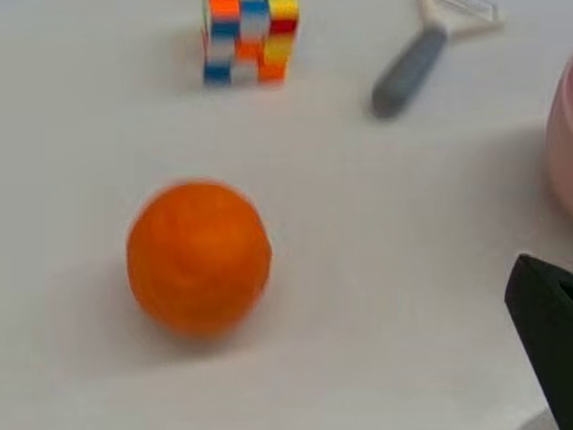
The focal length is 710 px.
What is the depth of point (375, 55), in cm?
49.5
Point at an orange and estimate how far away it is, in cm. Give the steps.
Position in the image: (198, 243)
Edge pixels: (157, 321), (239, 193)
Apparent span = √((239 − 157)² + (321 − 193)²) = 152 px
Physical span ≈ 7.6 cm
Depth = focal length × physical span ÷ apparent span = 710 × 7.6 ÷ 152 = 35.5 cm
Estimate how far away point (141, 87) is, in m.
0.48
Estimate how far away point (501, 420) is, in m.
0.38
